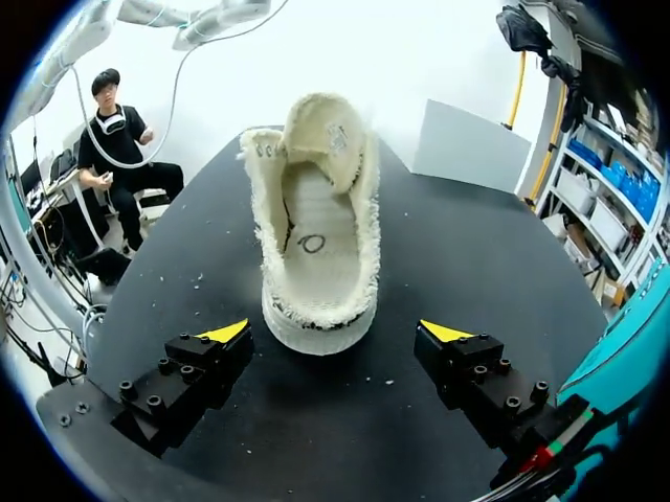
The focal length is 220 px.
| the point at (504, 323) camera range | 148 mm |
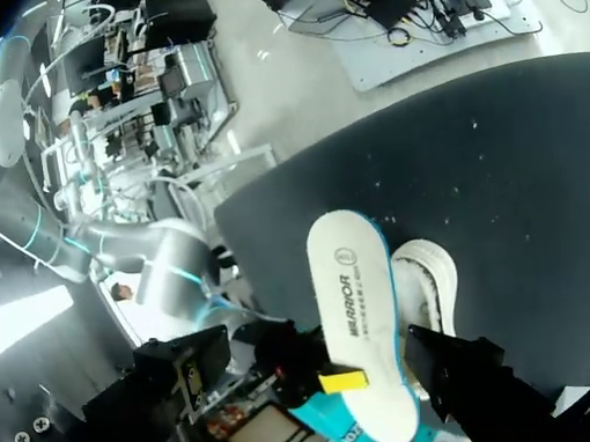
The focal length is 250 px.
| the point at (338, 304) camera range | 168 mm |
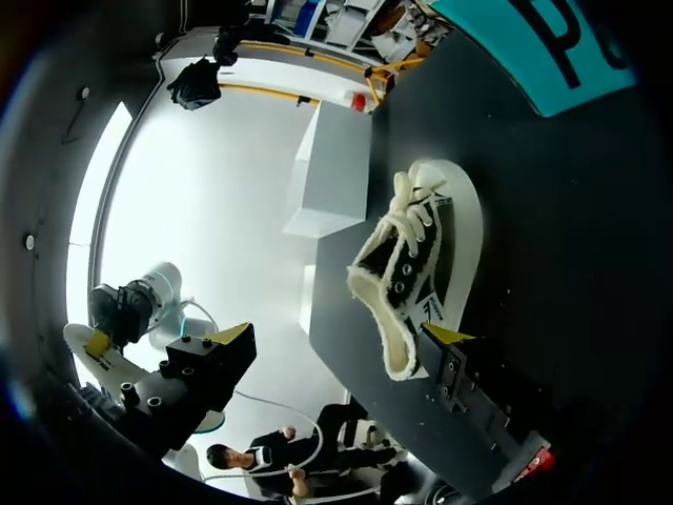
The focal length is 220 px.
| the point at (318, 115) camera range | 450 mm |
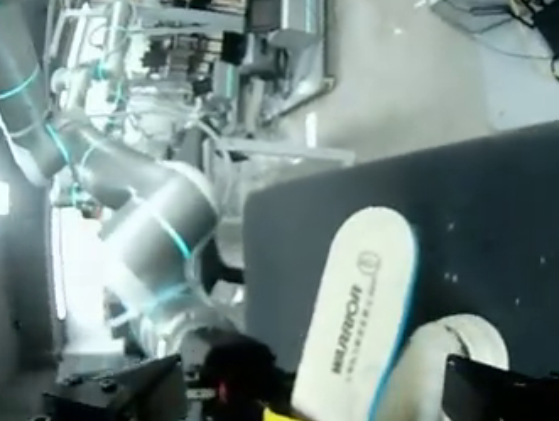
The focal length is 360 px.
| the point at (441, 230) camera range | 282 mm |
